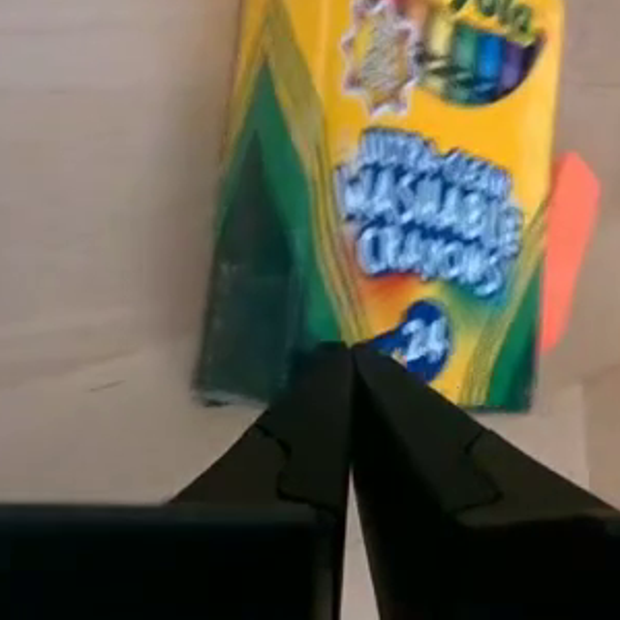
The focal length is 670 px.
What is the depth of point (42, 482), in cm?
11.2
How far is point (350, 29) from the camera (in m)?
0.120
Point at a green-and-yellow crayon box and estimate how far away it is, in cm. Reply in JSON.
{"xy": [387, 156], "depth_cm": 12.6}
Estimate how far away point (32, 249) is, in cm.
11.0
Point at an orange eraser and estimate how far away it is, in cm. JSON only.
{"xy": [575, 187], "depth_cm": 19.4}
